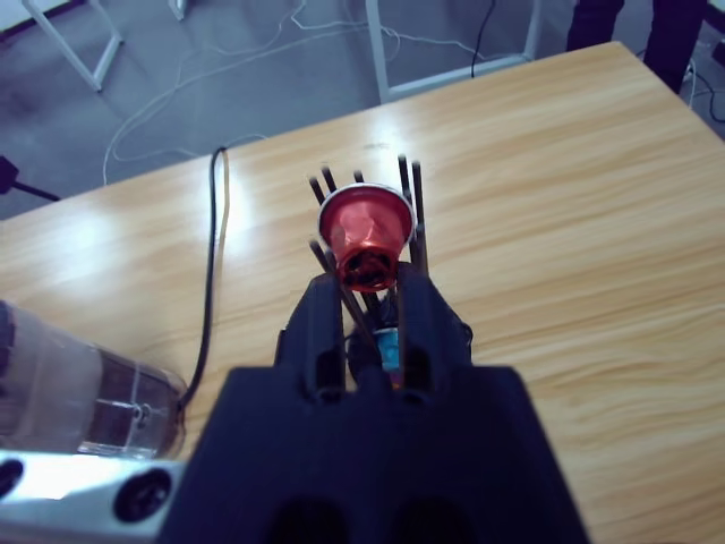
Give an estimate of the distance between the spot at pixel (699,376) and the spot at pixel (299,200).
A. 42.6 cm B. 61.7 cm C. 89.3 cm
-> A
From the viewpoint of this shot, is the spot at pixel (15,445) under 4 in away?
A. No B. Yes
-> A
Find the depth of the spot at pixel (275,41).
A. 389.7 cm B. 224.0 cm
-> B
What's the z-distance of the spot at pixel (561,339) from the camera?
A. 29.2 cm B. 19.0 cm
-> A
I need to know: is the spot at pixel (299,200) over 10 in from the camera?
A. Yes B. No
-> A
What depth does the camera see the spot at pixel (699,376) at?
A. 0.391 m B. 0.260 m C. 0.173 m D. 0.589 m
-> B
